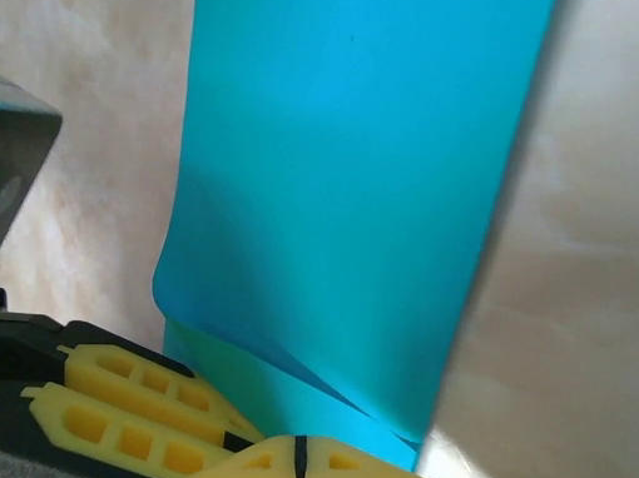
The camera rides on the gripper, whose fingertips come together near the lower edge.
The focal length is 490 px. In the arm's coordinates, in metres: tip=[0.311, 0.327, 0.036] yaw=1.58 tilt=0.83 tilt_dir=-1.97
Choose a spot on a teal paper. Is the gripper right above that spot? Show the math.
Teal paper: pixel (356, 99)
Where the gripper would land: (379, 421)
Error right in the image ≈ -0.006 m
Error up in the image ≈ 0.070 m
Image right, in the arm's axes = (cos(yaw), sin(yaw)) = (cos(1.58), sin(1.58)) = (-0.009, 1.000)
Image up, in the arm's axes = (-sin(yaw), cos(yaw)) = (-1.000, -0.009)
Move = error right × image right + error up × image up = -0.006 × (-0.009, 1.000) + 0.070 × (-1.000, -0.009) = (-0.070, -0.007) m
Target = tip + move = (0.311, 0.327) + (-0.070, -0.007) = (0.241, 0.320) m
Distance to move = √((-0.070)² + (-0.007)²) = 0.070 m
Lined up (within 0.02 m)? 0.070 ≥ 0.02, so no
